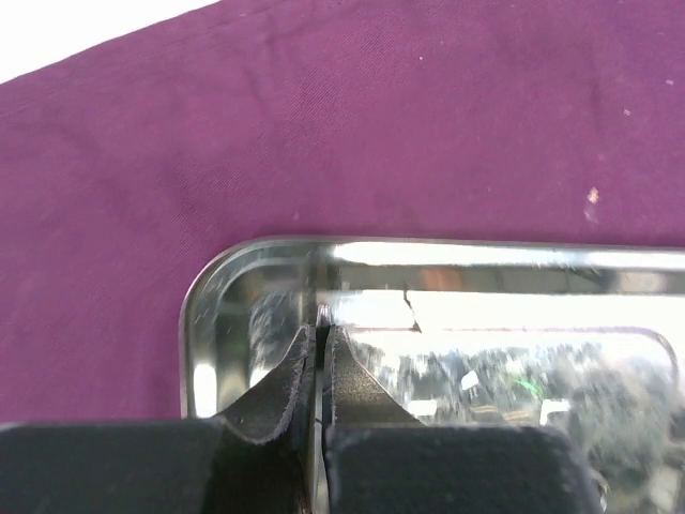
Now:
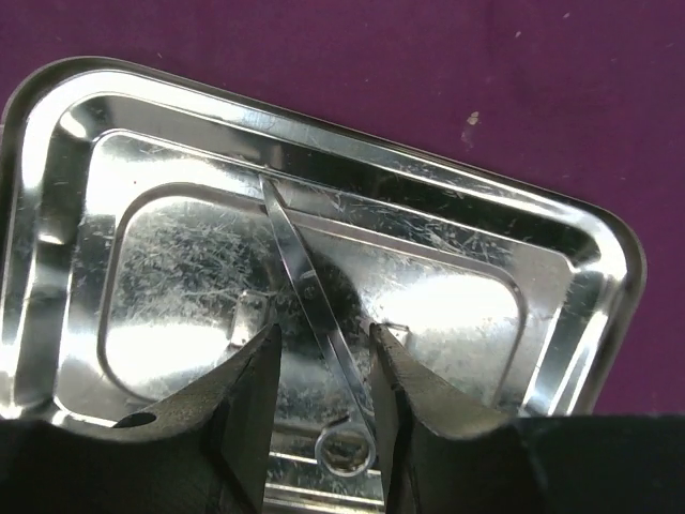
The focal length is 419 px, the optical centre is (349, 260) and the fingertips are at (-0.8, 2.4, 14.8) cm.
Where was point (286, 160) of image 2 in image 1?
[434, 280]
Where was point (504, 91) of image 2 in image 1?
[620, 163]
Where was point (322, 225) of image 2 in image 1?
[473, 329]
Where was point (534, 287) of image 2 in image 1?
[678, 333]
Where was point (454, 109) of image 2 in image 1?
[574, 192]
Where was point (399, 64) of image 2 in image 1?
[516, 166]
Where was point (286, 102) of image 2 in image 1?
[418, 229]
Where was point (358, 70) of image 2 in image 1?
[478, 182]
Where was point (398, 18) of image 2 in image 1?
[508, 125]
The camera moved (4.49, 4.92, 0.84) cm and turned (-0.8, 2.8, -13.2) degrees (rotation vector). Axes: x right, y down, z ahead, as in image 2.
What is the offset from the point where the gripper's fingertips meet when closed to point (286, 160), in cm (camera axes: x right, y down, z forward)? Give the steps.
Match in image 1: (434, 280)
Lens distortion: small
Corrected for the turn = (434, 280) rotated by (0.8, -2.8, 13.2) degrees = (407, 290)
Shift in y = 290 − 160 = 130 px
Pixels from centre = 290 − 260 = 30 px
Depth = (focal length × move down − pixels from centre × move ahead) / shift = (419 × 4.92 − 30 × 0.84) / 130 = (2061.48 − 25.2) / 130 = 2036.28 / 130 = 15.7 cm
Right of the camera = (x − centre x) × depth / focal length = (286 − 349) × 15.7 / 419 = -2.4 cm
Down from the camera = (y − centre y) × depth / focal length = (160 − 260) × 15.7 / 419 = -3.7 cm
Offset = (right, down, depth) − fingertips = (-2.4, -3.7, 15.7) − (-0.8, 2.4, 14.8) = (-1.6, -6.1, 0.9) cm
Is that point where the fingertips would close? no
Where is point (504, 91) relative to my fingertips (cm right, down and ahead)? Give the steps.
Match in image 1: (620, 163)
Lens distortion: small
Corrected for the turn = (620, 163) rotated by (0.8, -2.8, 13.2) degrees = (608, 220)
Shift in y = 220 − 91 = 129 px
Pixels from centre = 220 − 260 = -40 px
Depth = (focal length × move down − pixels from centre × move ahead) / shift = (419 × 4.92 − (-40) × 0.84) / 129 = (2061.48 − (-33.6)) / 129 = 2095.08 / 129 = 16.2 cm
Right of the camera = (x − centre x) × depth / focal length = (504 − 349) × 16.2 / 419 = 6.0 cm
Down from the camera = (y − centre y) × depth / focal length = (91 − 260) × 16.2 / 419 = -6.5 cm
Offset = (right, down, depth) − fingertips = (6.0, -6.5, 16.2) − (-0.8, 2.4, 14.8) = (6.8, -8.9, 1.4) cm
Is that point where the fingertips would close? no
